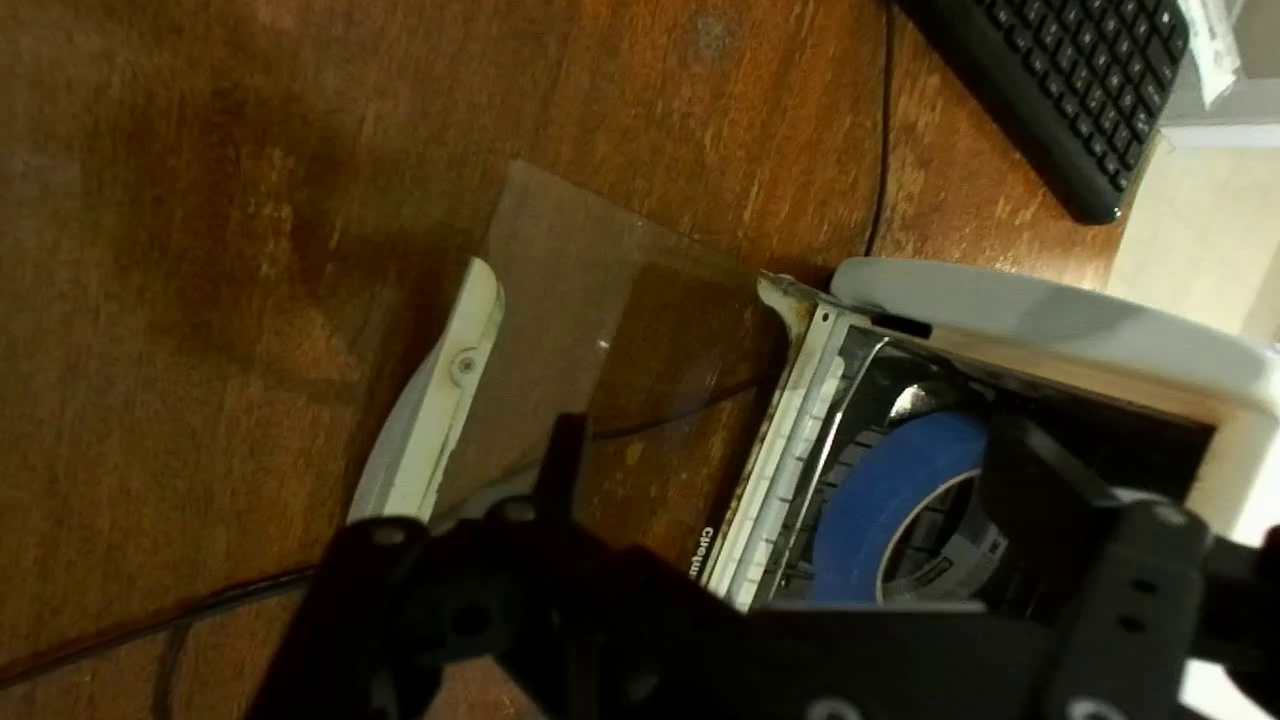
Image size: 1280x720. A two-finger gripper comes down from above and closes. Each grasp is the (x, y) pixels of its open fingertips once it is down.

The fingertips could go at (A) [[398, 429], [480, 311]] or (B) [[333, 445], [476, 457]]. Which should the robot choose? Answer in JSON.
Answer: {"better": "B", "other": "too_narrow"}

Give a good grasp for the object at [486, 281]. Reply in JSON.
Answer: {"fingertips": [[381, 374], [481, 399]]}

